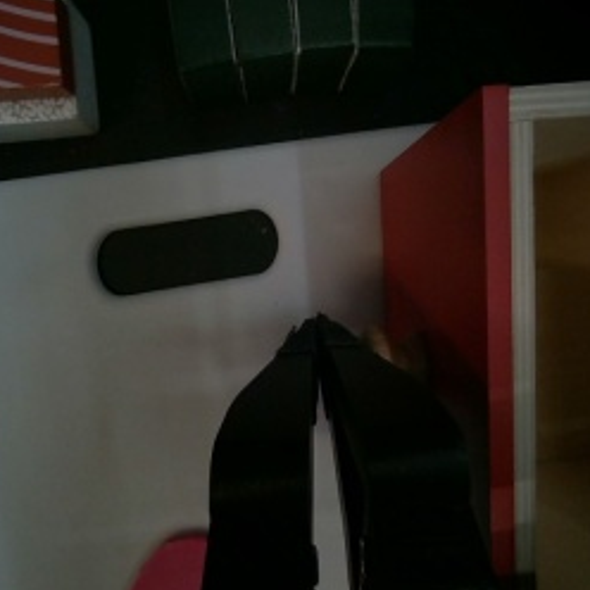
<question>Checking: how far is the white cutting board at <208, 398> from my camera right now?</question>
<answer>19 centimeters</answer>
<question>Depth-wise, which is further back, the spot at pixel <300, 67> or the spot at pixel <567, 267>?</question>
<answer>the spot at pixel <567, 267></answer>
<question>How far is the spot at pixel <300, 67> located from the white cutting board at <208, 398>?</question>
<answer>12 centimeters</answer>
<question>In this image, which is closer: the spot at pixel <74, 101> or the spot at pixel <258, 155>?</question>
<answer>the spot at pixel <74, 101></answer>
<question>Give me the range from the camera to the spot at pixel <384, 241>.</question>
<answer>19 centimeters</answer>
<question>If I'm looking through this camera, how far away is the spot at pixel <160, 234>?</question>
<answer>18 centimeters</answer>
<question>How much distance separates the camera from the spot at pixel <224, 167>?</question>
<answer>18 centimeters</answer>
